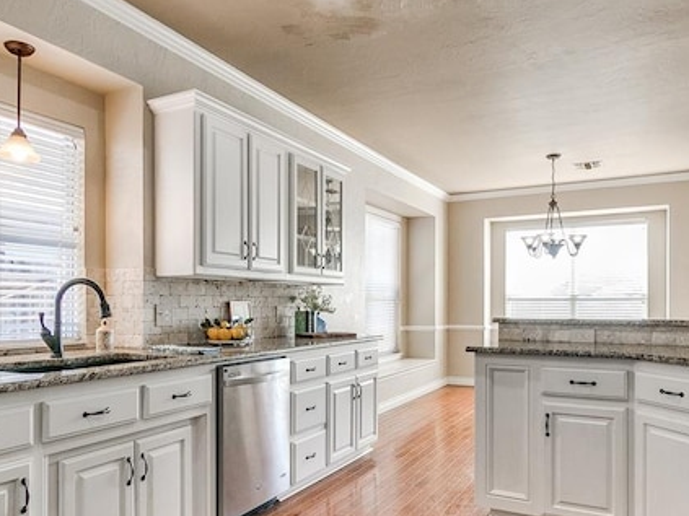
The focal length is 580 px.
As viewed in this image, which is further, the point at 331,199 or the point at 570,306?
the point at 570,306

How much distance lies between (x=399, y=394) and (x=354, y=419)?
258cm

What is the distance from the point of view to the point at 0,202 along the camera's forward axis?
2.84 meters

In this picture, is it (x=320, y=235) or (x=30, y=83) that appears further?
(x=320, y=235)

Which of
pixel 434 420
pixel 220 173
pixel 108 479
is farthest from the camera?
pixel 434 420

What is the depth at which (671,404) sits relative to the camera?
7.93 feet

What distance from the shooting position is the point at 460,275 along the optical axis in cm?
800

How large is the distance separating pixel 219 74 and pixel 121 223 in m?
1.19

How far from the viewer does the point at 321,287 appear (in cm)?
496

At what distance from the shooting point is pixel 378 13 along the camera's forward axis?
3.14m

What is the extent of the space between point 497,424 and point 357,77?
7.99ft

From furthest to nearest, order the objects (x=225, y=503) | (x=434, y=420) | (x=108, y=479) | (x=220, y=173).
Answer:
1. (x=434, y=420)
2. (x=220, y=173)
3. (x=225, y=503)
4. (x=108, y=479)

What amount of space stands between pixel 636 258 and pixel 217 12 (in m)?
6.11

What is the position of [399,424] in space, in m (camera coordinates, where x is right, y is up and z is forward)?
(0.53, -1.60, 5.40)

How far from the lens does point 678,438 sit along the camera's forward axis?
93.4 inches

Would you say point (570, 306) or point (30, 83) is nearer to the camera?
point (30, 83)

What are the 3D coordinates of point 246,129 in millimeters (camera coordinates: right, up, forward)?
(-582, 759, 3541)

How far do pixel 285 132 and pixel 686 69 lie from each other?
2.79 metres

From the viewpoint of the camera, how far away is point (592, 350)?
2817mm

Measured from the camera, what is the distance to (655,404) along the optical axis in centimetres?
250

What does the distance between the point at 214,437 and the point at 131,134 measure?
1.71 m

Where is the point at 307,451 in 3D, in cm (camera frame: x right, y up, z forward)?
(-23, -118, 343)

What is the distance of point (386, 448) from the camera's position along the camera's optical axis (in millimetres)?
4480
